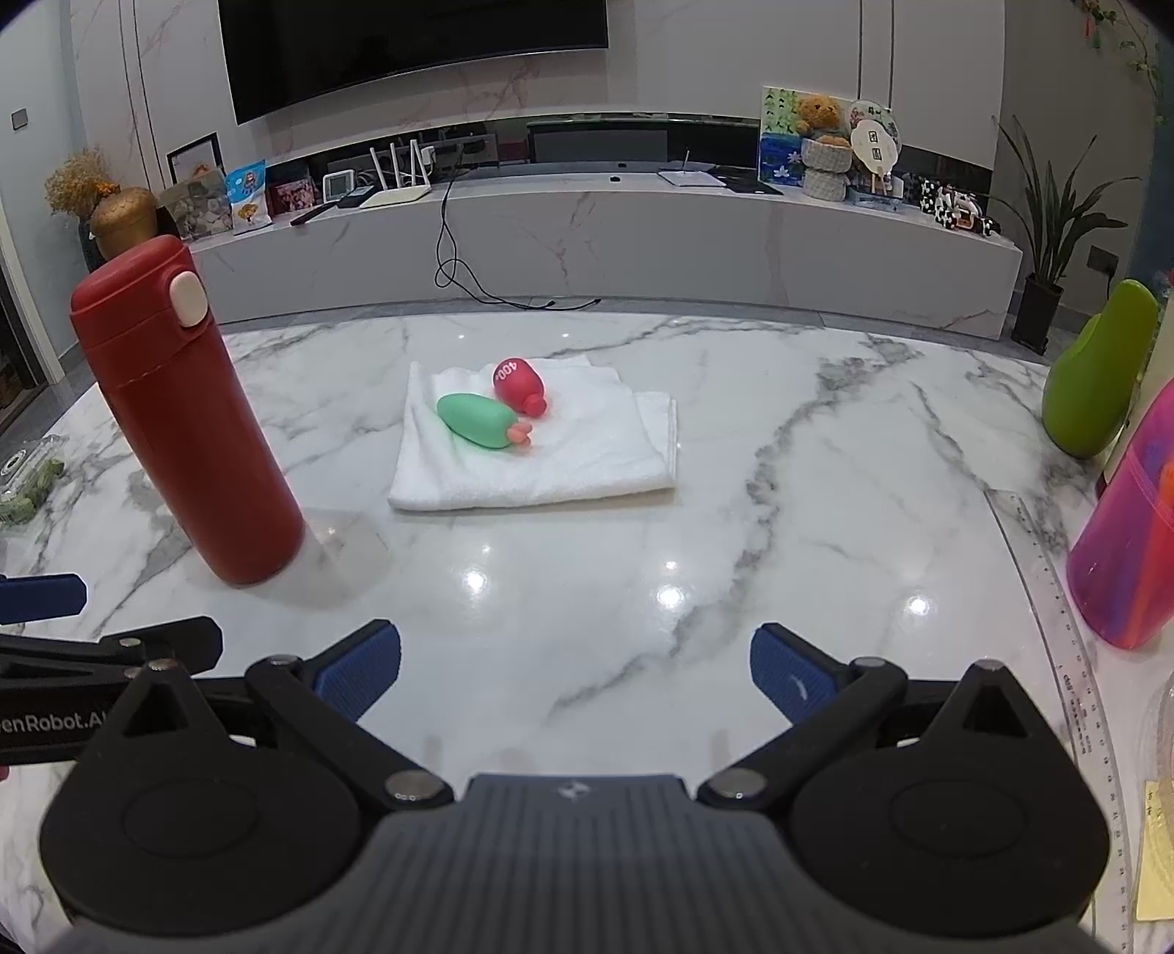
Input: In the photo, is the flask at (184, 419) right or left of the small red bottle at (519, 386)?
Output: left
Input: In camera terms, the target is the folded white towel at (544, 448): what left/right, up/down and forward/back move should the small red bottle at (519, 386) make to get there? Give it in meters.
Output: right: 0.016 m; down: 0.040 m; back: 0.021 m
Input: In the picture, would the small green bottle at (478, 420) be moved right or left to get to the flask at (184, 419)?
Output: left
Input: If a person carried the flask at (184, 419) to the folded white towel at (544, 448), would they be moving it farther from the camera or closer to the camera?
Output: farther
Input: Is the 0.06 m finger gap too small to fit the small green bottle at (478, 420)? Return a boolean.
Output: false
